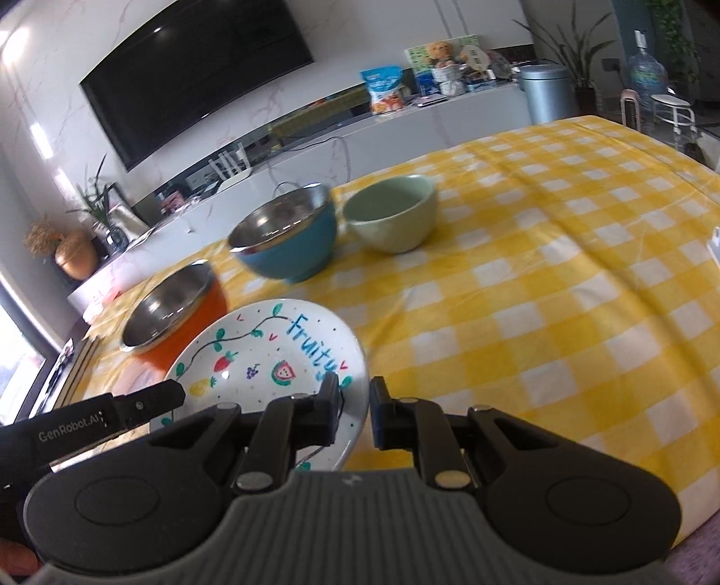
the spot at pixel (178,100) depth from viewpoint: 1.322 meters
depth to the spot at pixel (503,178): 0.368 meters
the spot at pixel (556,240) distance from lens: 0.255 meters
